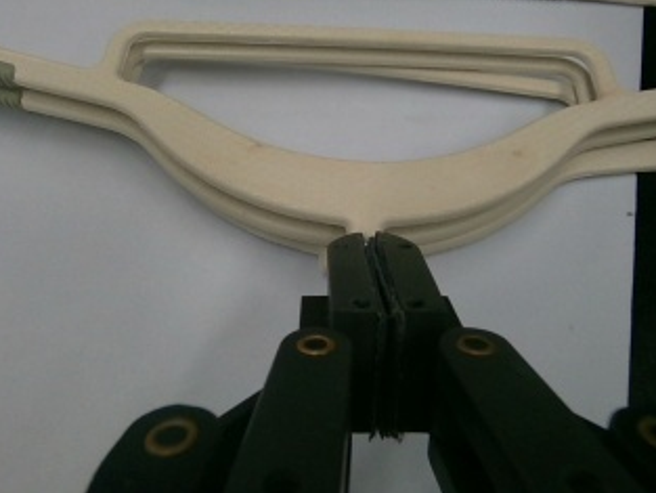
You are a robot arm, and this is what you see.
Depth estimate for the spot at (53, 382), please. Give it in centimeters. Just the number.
11.4
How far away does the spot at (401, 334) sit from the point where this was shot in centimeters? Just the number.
7.5
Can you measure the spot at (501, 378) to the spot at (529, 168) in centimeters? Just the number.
6.4
